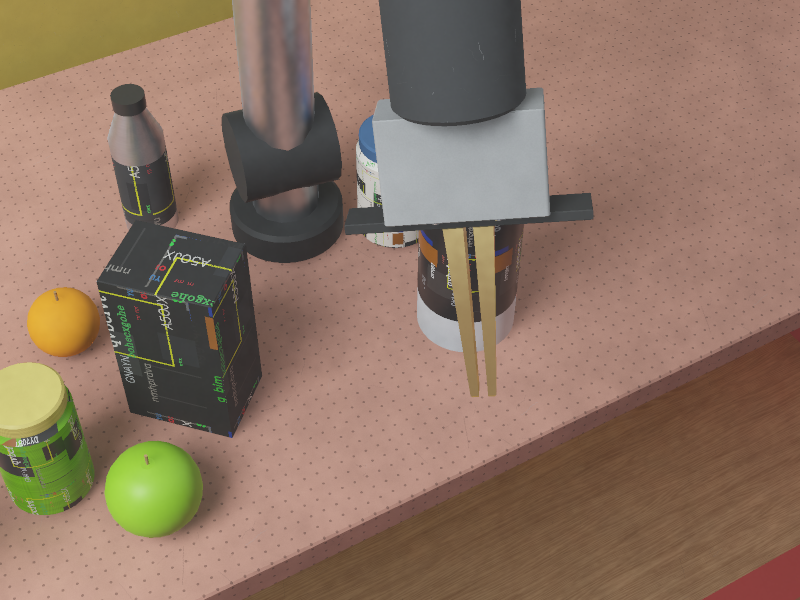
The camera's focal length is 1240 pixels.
- How far is point (174, 196) from me, looking through this camera?
- Around 118.5 centimetres.
- Verify: the box near (183, 326) has smaller depth from the camera than the bottle near (140, 160). Reply YES or NO.
- YES.
- depth check: point (390, 589) beyond the jar near (41, 441)? Reply YES or NO.
- YES.
- Please compare point (546, 259) and point (255, 474) and say which is nearer to the camera.
- Point (255, 474).
- what depth is point (195, 411) at
- Around 101.7 centimetres.
- Estimate how far from the lens point (218, 149) is.
- Around 127.8 centimetres.
